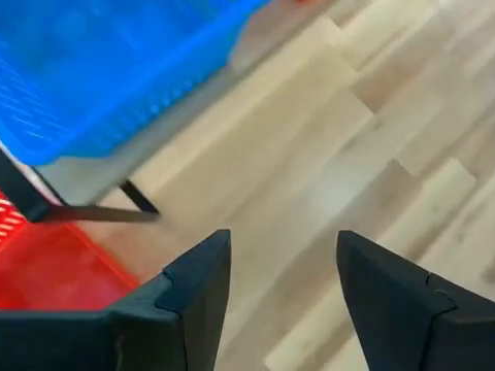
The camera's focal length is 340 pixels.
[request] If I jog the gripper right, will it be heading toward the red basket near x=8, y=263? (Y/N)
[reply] N
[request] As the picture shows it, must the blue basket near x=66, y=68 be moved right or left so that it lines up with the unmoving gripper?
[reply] right
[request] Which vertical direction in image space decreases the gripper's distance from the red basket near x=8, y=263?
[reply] down
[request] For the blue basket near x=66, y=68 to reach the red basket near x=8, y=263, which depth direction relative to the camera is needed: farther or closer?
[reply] farther
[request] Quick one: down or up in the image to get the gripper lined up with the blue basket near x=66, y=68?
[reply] up
